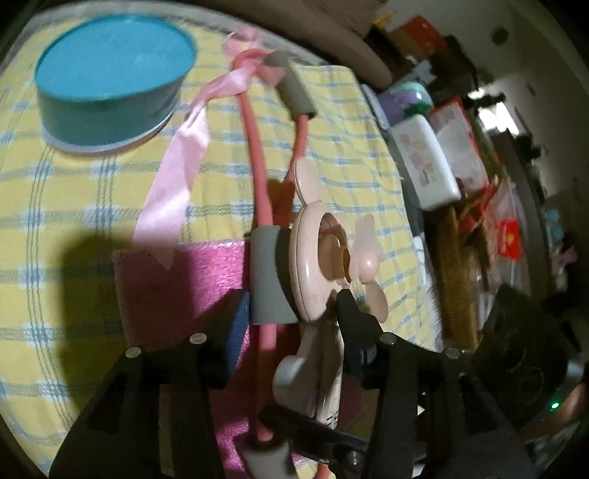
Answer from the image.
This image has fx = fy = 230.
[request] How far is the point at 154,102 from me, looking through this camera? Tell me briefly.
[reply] Looks like 89 mm.
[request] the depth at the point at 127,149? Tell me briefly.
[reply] That's 103 mm.
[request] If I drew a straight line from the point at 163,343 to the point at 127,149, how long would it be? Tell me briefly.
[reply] approx 112 mm
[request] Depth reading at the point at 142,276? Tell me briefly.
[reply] The camera is 96 mm from the point at 142,276.
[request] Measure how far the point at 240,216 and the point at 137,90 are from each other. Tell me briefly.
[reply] 99 mm or so.
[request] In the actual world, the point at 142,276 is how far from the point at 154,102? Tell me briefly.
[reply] Roughly 92 mm in a straight line.
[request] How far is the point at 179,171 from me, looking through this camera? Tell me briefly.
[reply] Around 123 mm.
